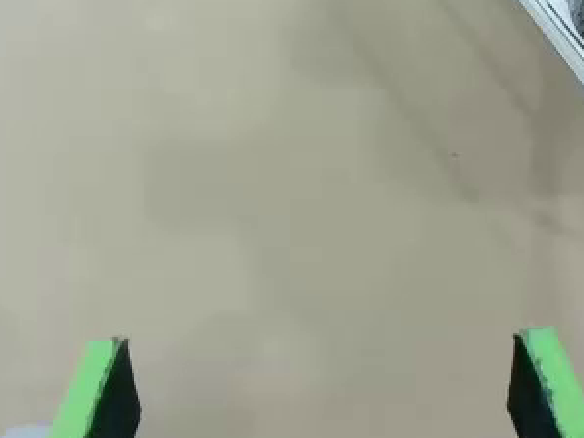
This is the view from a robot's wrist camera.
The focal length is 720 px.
i need the depth for the spot at pixel (494, 328)
(A) 145 millimeters
(B) 256 millimeters
-> (B) 256 millimeters
From this vantage point, how far off is the spot at pixel (429, 42)?
(A) 264 millimeters
(B) 424 millimeters
-> (A) 264 millimeters
What's the camera depth reading for the spot at pixel (223, 148)?
(A) 594 millimeters
(B) 275 millimeters
-> (B) 275 millimeters
Tell me how far into the scene the spot at pixel (208, 42) sits, measured from the camera.
(A) 279 millimeters
(B) 586 millimeters
-> (A) 279 millimeters
Where along the depth axis is the spot at pixel (409, 72), counting from the camera?
(A) 265 millimeters
(B) 150 millimeters
(C) 467 millimeters
-> (A) 265 millimeters
How far is the spot at pixel (314, 4) from where the picture was taken?
(A) 89 millimeters
(B) 156 millimeters
(C) 51 millimeters
(D) 272 millimeters
-> (D) 272 millimeters
From the camera, how far is the spot at pixel (403, 320)?
(A) 173 millimeters
(B) 261 millimeters
-> (B) 261 millimeters
